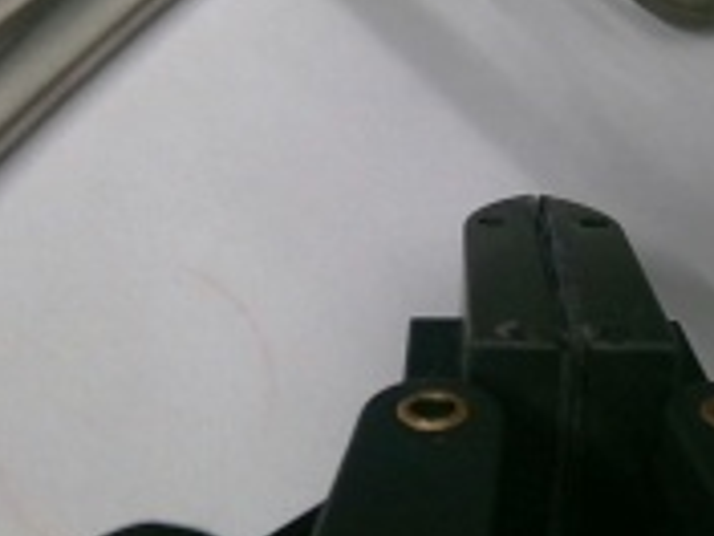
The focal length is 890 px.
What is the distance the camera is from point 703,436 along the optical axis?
6.6cm

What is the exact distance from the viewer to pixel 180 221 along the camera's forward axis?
12.8cm

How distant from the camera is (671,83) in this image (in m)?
0.120

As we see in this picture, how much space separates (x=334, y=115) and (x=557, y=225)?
0.163ft

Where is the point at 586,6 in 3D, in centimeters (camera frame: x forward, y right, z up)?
(12.6, 3.4, 3.9)

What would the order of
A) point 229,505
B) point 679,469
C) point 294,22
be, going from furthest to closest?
1. point 294,22
2. point 229,505
3. point 679,469

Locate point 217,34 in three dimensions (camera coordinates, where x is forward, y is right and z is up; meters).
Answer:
(0.137, -0.021, 0.036)

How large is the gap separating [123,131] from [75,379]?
3.7cm

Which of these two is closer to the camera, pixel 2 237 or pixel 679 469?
pixel 679 469

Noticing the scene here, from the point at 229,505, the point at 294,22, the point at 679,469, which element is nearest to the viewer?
the point at 679,469

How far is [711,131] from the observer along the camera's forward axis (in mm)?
116

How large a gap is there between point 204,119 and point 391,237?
0.113ft

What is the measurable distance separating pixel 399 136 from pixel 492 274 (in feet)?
0.155

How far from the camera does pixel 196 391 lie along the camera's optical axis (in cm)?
12.0

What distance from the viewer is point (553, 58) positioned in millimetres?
125

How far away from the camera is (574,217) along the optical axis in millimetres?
90

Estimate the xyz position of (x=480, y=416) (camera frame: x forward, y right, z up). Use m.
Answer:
(0.069, 0.010, -0.011)

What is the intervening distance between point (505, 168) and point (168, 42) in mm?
57

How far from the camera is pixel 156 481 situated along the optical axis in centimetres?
11.8

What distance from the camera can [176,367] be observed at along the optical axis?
0.399ft

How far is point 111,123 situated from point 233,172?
2.2cm

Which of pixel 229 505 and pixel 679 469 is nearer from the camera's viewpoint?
pixel 679 469

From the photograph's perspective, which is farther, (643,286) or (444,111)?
(444,111)
